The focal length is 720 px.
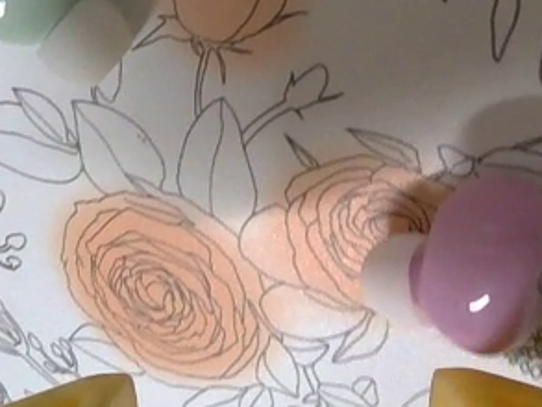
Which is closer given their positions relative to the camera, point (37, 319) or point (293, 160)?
point (293, 160)

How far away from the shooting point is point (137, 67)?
99mm

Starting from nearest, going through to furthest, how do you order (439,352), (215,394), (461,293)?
(461,293)
(439,352)
(215,394)

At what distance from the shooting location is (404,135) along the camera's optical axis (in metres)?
0.089

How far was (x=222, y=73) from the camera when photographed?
94 millimetres

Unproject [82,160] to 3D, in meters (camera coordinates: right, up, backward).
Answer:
(-0.030, 0.007, -0.113)

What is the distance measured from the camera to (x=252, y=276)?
0.112 metres

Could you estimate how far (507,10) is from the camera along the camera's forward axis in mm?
76

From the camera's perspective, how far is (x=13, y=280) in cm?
13.7

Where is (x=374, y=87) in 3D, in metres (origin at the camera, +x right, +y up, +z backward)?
(0.013, 0.014, -0.087)

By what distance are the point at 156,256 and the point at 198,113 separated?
0.029m

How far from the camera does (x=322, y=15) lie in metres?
0.084

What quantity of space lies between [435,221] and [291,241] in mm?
26

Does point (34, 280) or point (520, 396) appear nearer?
point (520, 396)

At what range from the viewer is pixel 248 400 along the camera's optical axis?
12.9 centimetres

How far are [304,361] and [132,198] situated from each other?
37 millimetres

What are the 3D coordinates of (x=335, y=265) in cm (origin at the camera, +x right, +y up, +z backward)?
(0.9, -0.9, -10.5)

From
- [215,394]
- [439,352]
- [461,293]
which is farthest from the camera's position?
[215,394]

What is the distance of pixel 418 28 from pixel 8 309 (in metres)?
0.101

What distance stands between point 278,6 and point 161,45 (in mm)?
19

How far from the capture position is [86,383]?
0.089m

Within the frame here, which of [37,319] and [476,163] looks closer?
[476,163]
